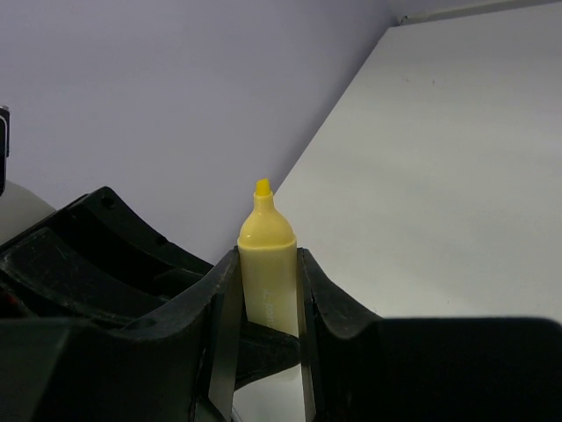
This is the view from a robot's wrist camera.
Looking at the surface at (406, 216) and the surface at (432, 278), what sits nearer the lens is the surface at (432, 278).
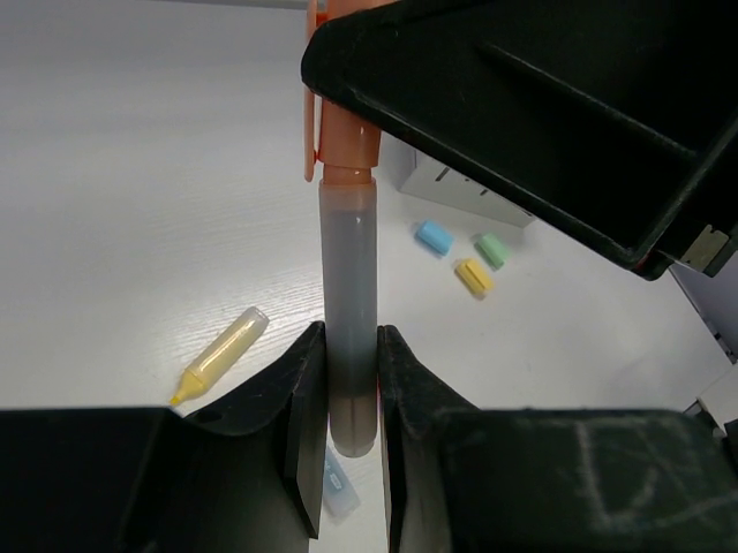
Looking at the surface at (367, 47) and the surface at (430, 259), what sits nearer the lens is the surface at (367, 47).
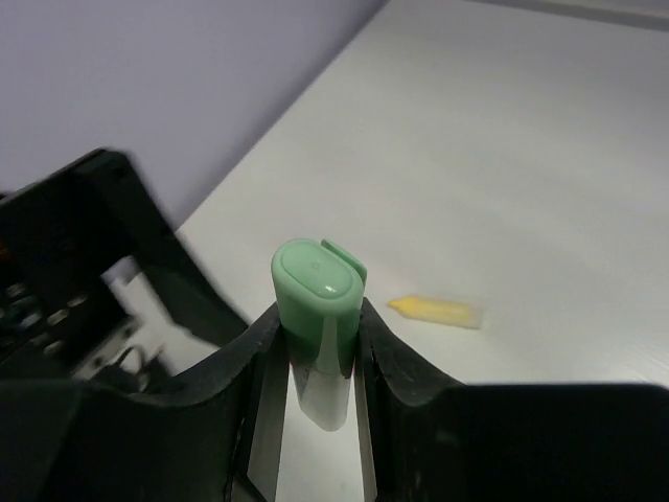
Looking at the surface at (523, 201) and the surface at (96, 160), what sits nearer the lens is the surface at (96, 160).
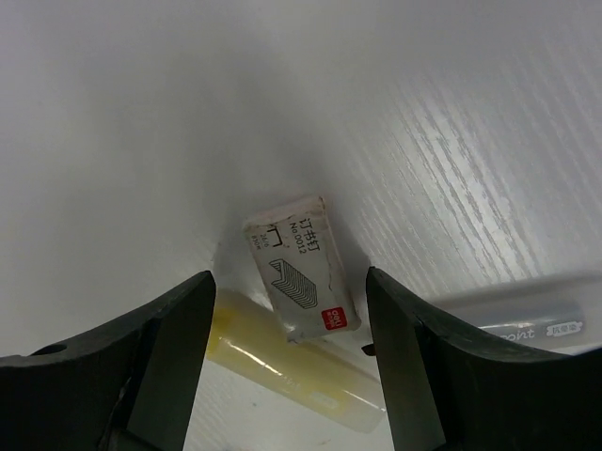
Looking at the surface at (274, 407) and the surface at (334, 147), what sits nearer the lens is the surface at (334, 147).
